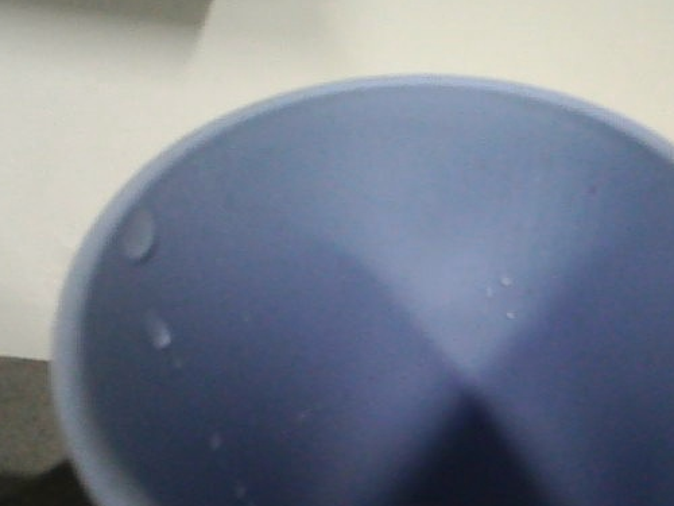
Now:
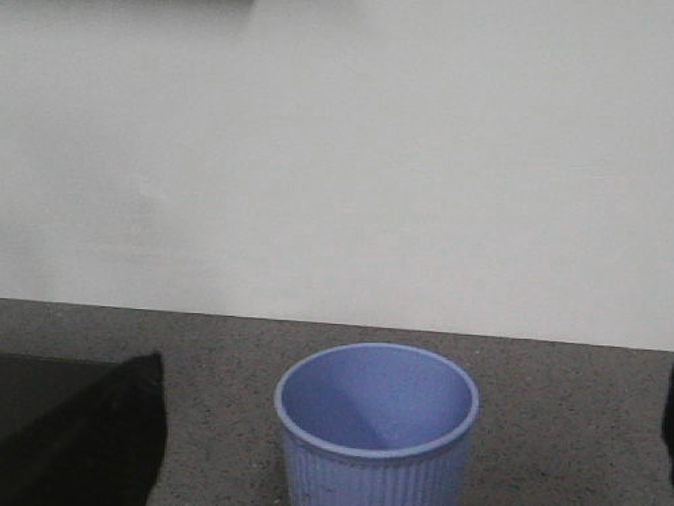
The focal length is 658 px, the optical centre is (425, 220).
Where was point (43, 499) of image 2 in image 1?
on the gripper
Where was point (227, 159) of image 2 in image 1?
hidden
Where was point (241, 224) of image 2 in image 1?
hidden
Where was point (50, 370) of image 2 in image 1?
out of view
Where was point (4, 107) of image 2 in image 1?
out of view
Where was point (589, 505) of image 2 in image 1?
out of view
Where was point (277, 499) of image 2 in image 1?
out of view
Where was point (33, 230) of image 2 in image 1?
out of view
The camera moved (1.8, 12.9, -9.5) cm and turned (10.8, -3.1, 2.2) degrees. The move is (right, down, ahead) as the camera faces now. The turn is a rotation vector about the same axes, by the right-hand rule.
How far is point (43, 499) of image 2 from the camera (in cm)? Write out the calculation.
In image 1: it moves with the camera, so can't triangulate
Estimated depth ≈ 6.9 cm
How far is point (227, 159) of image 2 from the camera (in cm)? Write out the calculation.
In image 1: hidden, so can't triangulate
Estimated depth ≈ 53.9 cm
